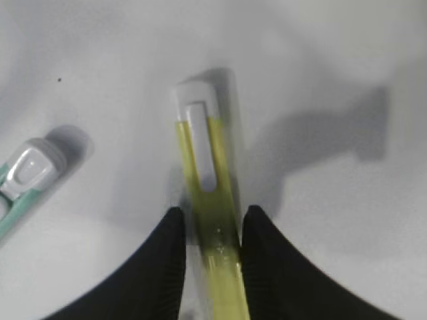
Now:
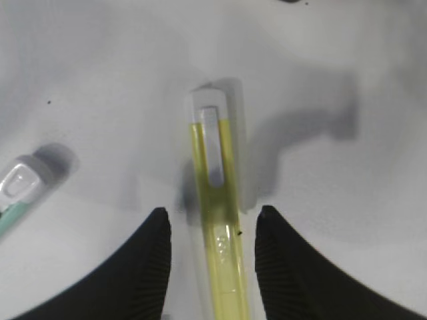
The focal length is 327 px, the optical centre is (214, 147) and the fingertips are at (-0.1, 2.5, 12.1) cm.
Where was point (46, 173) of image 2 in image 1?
[59, 159]
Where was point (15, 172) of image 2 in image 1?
[26, 157]
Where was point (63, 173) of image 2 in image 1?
[77, 158]
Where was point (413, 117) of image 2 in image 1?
out of view
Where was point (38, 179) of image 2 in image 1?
[50, 165]
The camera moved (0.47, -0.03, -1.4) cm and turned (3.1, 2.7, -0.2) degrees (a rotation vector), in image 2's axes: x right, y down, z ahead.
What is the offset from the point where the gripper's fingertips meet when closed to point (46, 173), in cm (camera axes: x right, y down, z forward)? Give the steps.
Same point in image 1: (59, 159)
Lens distortion: small
Corrected for the turn = (59, 159) rotated by (-3.1, -2.7, 0.2) degrees = (39, 177)
Parallax in x = 39 − 46 = -7 px, too small to triangulate
Depth by eye ≈ 12.3 cm
Right of the camera = (x − centre x) × depth ÷ focal length = (46 − 214) × 12.3 ÷ 327 = -6.3 cm
Down from the camera = (y − centre y) × depth ÷ focal length = (173 − 147) × 12.3 ÷ 327 = 1.0 cm
From the fingertips = (right, down, depth) − fingertips = (-6.3, 1.0, 12.3) − (-0.1, 2.5, 12.1) = (-6.2, -1.5, 0.2) cm
Would the fingertips close on that exact spot? no
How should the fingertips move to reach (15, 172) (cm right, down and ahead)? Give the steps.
Same point in image 1: (26, 157)
Lens distortion: small
Corrected for the turn = (26, 157) rotated by (-3.1, -2.7, 0.2) degrees = (4, 175)
Parallax in x = 4 − 15 = -11 px
Pixels from centre = 4 − 214 = -210 px
Depth = (focal length × move right − pixels from centre × move ahead) ÷ parallax = (327 × 0.47 − (-210) × (-1.4)) ÷ (-11) = (153.69 − 294) ÷ (-11) = -140.31 ÷ (-11) = 12.8 cm
Right of the camera = (x − centre x) × depth ÷ focal length = (15 − 214) × 12.8 ÷ 327 = -7.8 cm
Down from the camera = (y − centre y) × depth ÷ focal length = (172 − 147) × 12.8 ÷ 327 = 1.0 cm
From the fingertips = (right, down, depth) − fingertips = (-7.8, 1.0, 12.8) − (-0.1, 2.5, 12.1) = (-7.7, -1.5, 0.7) cm
Would the fingertips close on that exact spot? no
